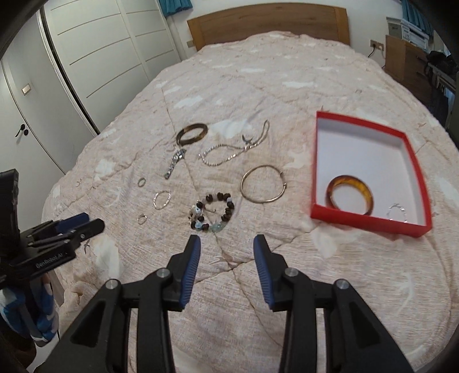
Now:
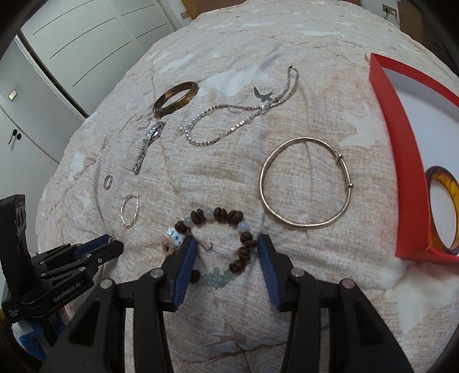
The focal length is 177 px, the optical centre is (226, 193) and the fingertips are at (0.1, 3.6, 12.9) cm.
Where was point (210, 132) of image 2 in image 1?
[216, 159]
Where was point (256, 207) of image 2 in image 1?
[238, 194]
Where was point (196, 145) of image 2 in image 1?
[209, 165]
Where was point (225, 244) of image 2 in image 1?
[222, 209]
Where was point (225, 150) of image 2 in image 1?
[224, 168]
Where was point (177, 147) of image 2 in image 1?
[197, 165]
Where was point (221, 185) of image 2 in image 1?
[222, 184]
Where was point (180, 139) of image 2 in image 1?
[198, 161]
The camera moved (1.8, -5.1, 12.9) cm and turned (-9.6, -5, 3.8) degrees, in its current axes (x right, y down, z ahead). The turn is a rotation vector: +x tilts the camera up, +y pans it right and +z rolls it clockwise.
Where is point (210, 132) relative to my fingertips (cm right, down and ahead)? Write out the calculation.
In image 1: (216, 159)
Lens distortion: small
With the camera's turn undone = (216, 159) rotated by (9.6, 5, -3.8) degrees = (228, 127)
Disparity in x = 228 − 210 = 18 px
Pixels from centre = 228 − 226 = 2 px
Depth = (focal length × move right − pixels from centre × move ahead) / disparity = (177 × 1.8 − 2 × 12.9) / 18 = (318.6 − 25.8) / 18 = 292.8 / 18 = 16.3 cm
Right of the camera ≈ -1.6 cm
Down from the camera ≈ -5.9 cm
Offset = (right, down, depth) − fingertips = (-1.6, -5.9, 16.3) − (0.1, 3.6, 12.9) = (-1.7, -9.5, 3.4) cm
Between the fingers? no
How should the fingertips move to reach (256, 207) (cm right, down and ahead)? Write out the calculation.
In image 1: (238, 194)
Lens distortion: small
With the camera's turn undone = (238, 194) rotated by (9.6, 5, -3.8) degrees = (253, 163)
Disparity in y = 163 − 207 = -44 px
Pixels from centre = 163 − 193 = -30 px
Depth = (focal length × move down − pixels from centre × move ahead) / disparity = (177 × (-5.1) − (-30) × 12.9) / (-44) = (-902.7 − (-387)) / (-44) = -515.7 / (-44) = 11.7 cm
Right of the camera = (x − centre x) × depth / focal length = (256 − 226) × 11.7 / 177 = 2.0 cm
Down from the camera = (y − centre y) × depth / focal length = (207 − 193) × 11.7 / 177 = 0.9 cm
Offset = (right, down, depth) − fingertips = (2.0, 0.9, 11.7) − (0.1, 3.6, 12.9) = (1.9, -2.7, -1.2) cm
Between the fingers? no
